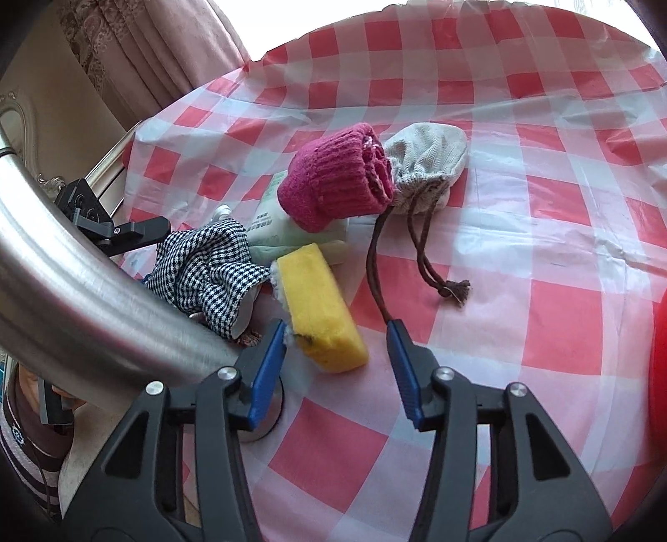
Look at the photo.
[request] How far is point column 324, row 99 from where the picture was taken (cm)?
[reply] 38.1 cm
[request] Quick one: depth of point column 179, row 262 (cm)?
[reply] 14.1 cm
[request] Could you estimate how far point column 390, row 452 is from the camera (cm)?
[reply] 10.1 cm
[request] Find the depth of point column 443, row 171. Report lengths in cm.
[reply] 15.9 cm
